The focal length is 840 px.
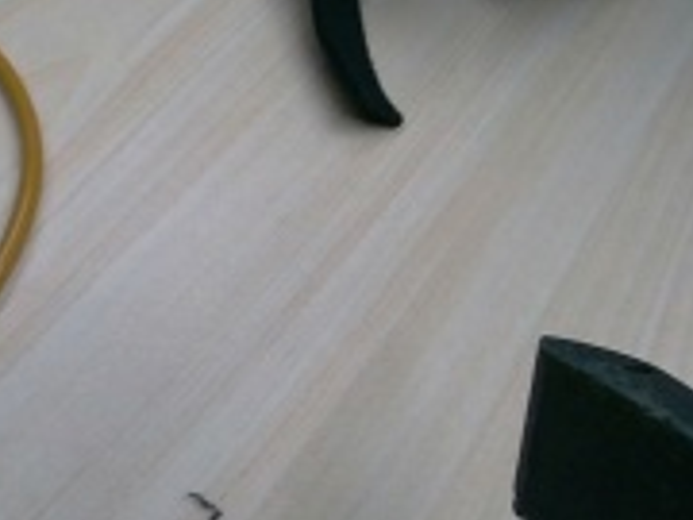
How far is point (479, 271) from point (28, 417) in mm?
104

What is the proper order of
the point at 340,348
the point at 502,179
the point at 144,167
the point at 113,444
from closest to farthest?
the point at 113,444, the point at 340,348, the point at 144,167, the point at 502,179

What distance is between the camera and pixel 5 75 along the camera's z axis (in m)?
0.204

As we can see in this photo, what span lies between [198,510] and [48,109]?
0.112m

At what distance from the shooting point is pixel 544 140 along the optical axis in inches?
9.04

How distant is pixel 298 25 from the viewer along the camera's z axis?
242 mm

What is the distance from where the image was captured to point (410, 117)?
8.89 inches

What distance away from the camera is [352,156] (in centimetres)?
21.3

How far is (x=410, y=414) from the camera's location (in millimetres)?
171

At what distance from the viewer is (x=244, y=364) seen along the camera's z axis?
170 mm

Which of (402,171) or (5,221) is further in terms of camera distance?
(402,171)

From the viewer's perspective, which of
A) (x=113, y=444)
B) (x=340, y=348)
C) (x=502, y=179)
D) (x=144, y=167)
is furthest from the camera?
(x=502, y=179)

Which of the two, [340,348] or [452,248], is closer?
[340,348]

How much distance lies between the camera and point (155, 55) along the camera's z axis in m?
0.223

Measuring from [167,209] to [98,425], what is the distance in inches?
2.26

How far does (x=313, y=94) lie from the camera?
0.738 ft

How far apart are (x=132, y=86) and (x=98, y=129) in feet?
0.060

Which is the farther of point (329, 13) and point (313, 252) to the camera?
point (329, 13)

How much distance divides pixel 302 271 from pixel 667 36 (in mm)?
141

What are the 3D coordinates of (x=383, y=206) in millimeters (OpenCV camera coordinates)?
(7, -12, 205)

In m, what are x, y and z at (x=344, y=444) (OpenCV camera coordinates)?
(-0.001, 0.036, 0.163)

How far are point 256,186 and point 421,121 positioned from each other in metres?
0.050

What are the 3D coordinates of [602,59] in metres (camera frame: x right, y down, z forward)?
(0.067, -0.054, 0.255)
